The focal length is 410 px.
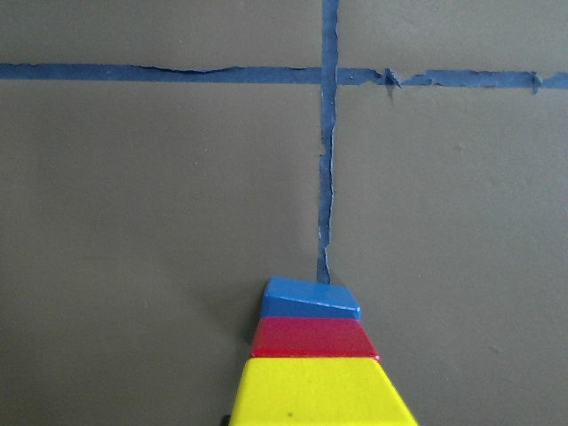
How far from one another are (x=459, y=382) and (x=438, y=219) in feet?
0.34

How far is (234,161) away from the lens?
25.3 centimetres

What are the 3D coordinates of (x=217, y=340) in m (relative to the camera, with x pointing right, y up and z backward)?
(-0.042, -0.078, -0.258)

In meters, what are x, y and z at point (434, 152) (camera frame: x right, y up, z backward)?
(0.092, 0.039, -0.252)

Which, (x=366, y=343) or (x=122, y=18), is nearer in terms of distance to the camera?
(x=366, y=343)

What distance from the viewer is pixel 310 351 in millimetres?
163

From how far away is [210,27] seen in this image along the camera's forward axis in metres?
0.25

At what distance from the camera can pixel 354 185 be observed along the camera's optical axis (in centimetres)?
25.3

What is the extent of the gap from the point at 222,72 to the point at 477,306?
213mm

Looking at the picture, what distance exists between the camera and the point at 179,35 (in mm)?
251

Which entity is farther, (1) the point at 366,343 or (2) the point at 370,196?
(2) the point at 370,196

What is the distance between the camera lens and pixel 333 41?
250 millimetres

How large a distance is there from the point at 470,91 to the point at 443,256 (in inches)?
3.99

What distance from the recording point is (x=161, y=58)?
0.25 metres

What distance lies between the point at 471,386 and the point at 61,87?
0.31 m

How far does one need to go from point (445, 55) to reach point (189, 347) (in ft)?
0.78

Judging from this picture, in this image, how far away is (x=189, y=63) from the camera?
251 mm

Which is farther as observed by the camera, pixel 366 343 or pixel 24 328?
pixel 24 328

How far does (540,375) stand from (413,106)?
186 mm

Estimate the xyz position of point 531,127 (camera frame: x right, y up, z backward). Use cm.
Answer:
(15.0, 5.4, -25.1)

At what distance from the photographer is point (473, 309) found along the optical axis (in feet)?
0.84
